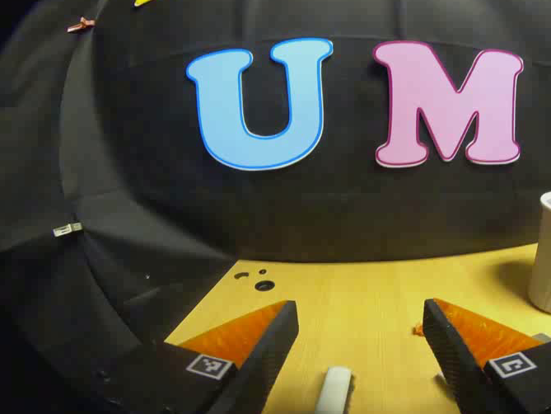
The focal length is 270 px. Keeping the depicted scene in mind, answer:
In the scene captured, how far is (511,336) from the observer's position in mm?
68

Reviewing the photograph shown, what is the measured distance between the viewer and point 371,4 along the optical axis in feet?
1.202

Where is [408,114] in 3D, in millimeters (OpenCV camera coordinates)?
(260, -213, 448)

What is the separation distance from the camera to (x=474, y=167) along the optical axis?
44.6 cm

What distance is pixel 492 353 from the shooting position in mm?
62

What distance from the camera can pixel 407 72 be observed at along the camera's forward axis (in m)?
0.410

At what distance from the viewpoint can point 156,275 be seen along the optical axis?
753 mm

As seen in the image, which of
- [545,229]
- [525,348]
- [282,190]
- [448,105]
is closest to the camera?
[525,348]

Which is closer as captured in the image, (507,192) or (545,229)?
(545,229)

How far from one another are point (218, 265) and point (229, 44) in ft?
2.204

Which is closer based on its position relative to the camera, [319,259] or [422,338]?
[422,338]

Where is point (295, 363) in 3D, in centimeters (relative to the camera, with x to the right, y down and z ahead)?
(1.0, 31.1, 39.1)

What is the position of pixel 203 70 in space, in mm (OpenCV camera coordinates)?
(-191, -343, 525)

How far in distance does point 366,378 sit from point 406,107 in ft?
1.884

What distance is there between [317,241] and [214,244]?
30.1 cm

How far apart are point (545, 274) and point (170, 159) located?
2.911 feet

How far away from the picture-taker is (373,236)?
60.8 cm

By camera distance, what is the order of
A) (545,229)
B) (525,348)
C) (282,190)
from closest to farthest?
1. (525,348)
2. (545,229)
3. (282,190)

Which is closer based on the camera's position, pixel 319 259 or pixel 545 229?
pixel 545 229

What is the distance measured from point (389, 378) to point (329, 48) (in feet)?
2.278

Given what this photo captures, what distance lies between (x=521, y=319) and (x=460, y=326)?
45.0 cm

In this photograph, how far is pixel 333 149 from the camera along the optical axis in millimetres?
536

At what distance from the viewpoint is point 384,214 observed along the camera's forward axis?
57.5 cm
